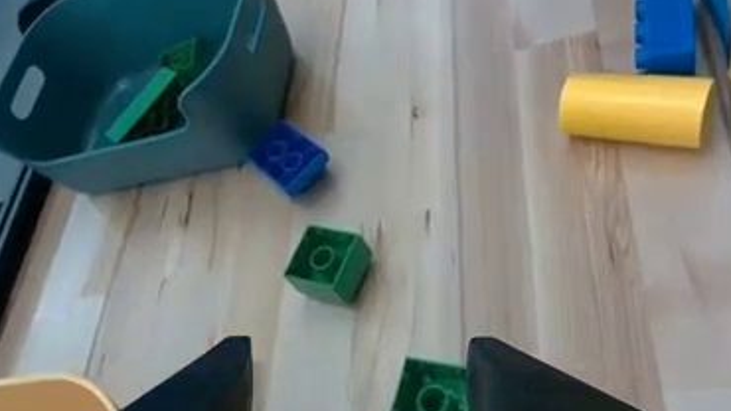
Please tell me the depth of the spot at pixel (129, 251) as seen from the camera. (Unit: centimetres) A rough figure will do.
It's roughly 42 centimetres from the lens.
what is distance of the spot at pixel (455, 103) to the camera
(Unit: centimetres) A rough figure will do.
I'd say 38 centimetres.
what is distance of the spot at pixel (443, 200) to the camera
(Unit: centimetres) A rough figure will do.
It's about 34 centimetres away.
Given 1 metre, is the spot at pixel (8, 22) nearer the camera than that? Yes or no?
No
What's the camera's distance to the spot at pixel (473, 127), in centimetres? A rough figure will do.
Roughly 37 centimetres from the viewpoint.
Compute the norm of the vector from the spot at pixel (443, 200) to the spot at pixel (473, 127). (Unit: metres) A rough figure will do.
Around 0.05 metres, point to point.
